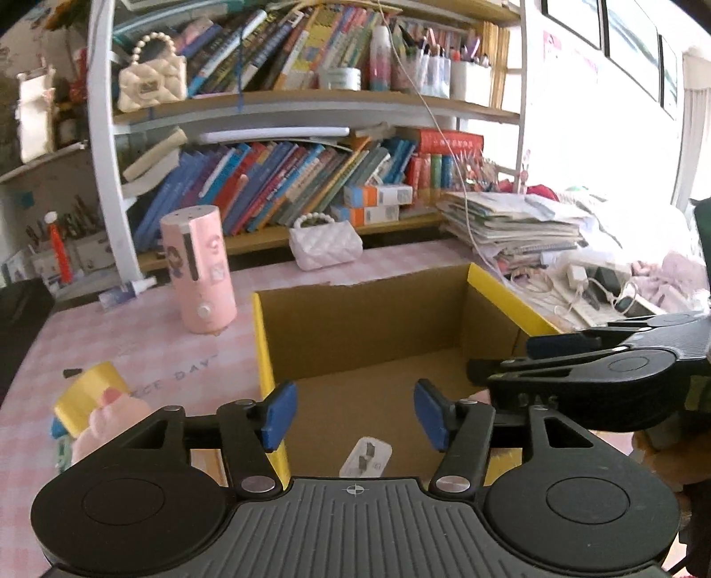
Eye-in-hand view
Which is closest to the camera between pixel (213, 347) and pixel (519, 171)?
Pixel (213, 347)
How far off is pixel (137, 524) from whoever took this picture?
1.6 in
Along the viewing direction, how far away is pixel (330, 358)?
14.1 in
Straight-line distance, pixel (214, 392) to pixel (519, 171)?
33.5 in
